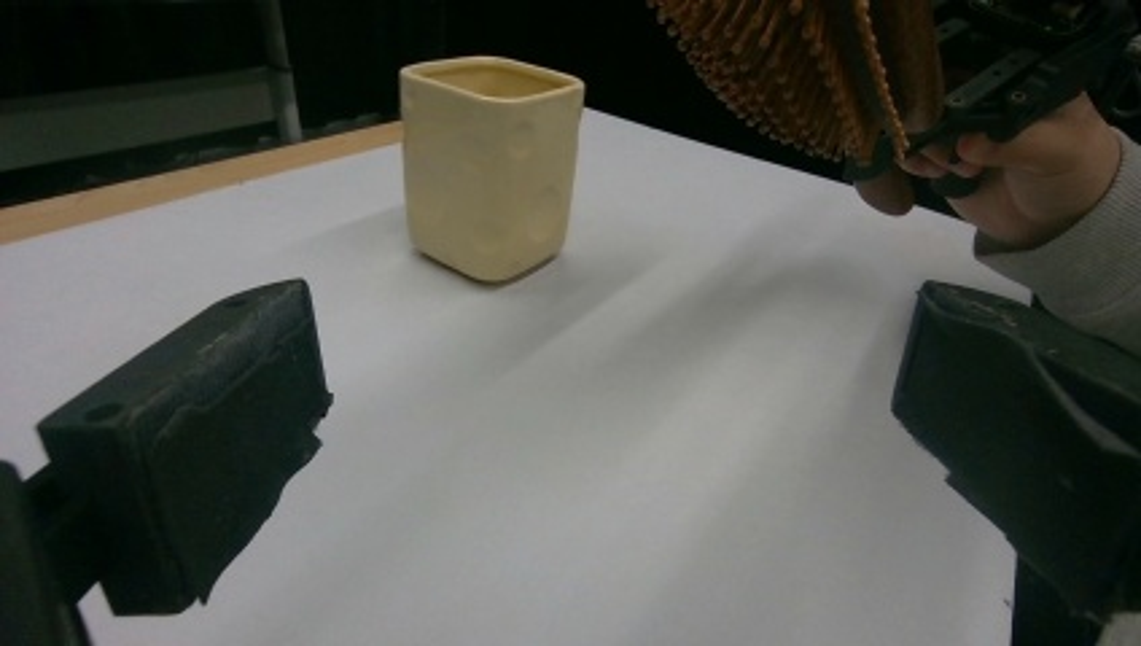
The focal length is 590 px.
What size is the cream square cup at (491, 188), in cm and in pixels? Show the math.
Physical span ≈ 14.0 cm
Endpoints: (491, 57), (491, 281)
Span in the image = 281 − 57 = 224 px
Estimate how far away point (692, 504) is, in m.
0.235
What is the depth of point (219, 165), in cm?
49.4
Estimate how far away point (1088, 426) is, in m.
0.062
